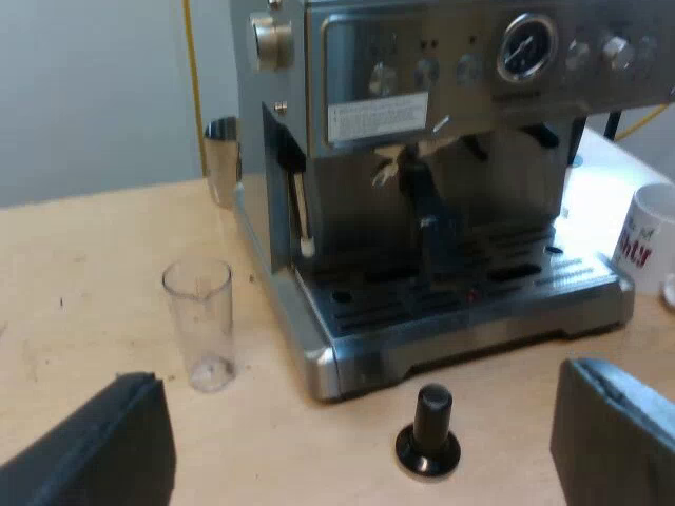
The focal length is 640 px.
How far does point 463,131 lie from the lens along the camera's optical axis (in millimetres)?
444

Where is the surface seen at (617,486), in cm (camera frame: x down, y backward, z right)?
(3.3, -9.7, 4.1)

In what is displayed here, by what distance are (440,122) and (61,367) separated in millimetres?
384

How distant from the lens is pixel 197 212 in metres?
0.77

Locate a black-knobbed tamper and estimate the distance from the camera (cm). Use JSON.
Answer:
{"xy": [429, 430], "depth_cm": 46.2}

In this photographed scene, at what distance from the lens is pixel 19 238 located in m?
0.71

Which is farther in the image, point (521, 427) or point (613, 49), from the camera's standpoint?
point (521, 427)

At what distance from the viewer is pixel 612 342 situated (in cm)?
60.5

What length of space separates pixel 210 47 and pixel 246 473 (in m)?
0.82

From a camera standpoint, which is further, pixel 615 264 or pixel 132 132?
pixel 132 132

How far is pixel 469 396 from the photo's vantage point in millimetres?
545

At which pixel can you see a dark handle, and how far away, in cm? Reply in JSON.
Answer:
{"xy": [432, 227], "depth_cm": 40.4}

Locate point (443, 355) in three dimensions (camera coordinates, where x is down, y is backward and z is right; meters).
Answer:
(0.074, -0.544, 0.083)

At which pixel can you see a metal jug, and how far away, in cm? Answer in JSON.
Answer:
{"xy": [222, 158], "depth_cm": 74.2}

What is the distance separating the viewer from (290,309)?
555 mm

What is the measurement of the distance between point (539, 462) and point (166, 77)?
88.2cm

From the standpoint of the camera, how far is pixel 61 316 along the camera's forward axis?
2.014 ft

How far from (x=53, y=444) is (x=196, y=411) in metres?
0.45

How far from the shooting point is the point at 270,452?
495 mm

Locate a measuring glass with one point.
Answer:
(198, 322)

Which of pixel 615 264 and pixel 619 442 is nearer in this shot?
pixel 619 442

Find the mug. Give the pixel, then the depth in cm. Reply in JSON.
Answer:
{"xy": [645, 242], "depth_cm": 63.3}

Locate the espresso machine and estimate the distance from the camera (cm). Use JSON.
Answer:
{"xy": [443, 158], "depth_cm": 58.3}
